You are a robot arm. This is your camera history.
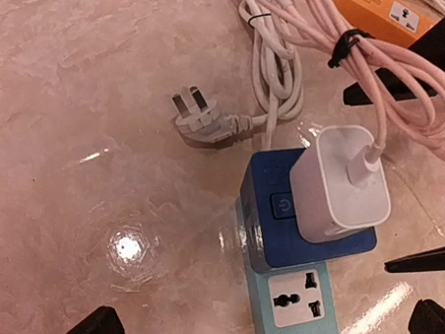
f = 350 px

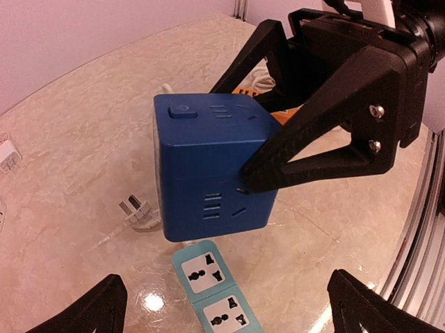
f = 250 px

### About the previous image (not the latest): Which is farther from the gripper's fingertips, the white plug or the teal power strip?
The teal power strip

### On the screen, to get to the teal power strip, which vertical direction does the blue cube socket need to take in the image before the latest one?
Down

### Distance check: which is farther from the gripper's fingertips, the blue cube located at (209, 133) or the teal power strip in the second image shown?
The teal power strip

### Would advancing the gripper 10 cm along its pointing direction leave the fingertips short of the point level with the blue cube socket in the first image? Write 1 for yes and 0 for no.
0

